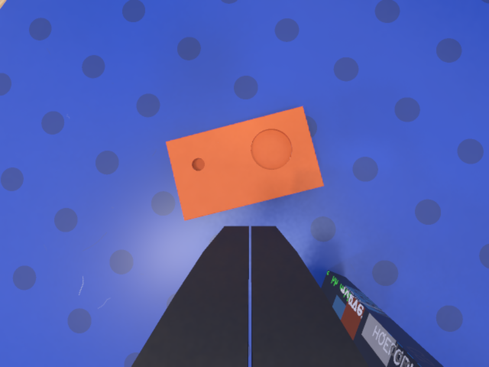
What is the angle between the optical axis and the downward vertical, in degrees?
3°
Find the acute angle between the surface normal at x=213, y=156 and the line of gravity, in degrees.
0°
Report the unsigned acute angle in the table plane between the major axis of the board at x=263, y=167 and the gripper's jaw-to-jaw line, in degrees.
14°
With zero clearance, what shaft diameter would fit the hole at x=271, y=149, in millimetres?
30 mm
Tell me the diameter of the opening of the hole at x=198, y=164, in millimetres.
10 mm
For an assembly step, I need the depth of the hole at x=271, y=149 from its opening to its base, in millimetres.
4 mm
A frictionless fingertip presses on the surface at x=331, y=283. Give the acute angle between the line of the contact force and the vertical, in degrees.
90°
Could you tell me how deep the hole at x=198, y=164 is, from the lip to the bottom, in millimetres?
6 mm
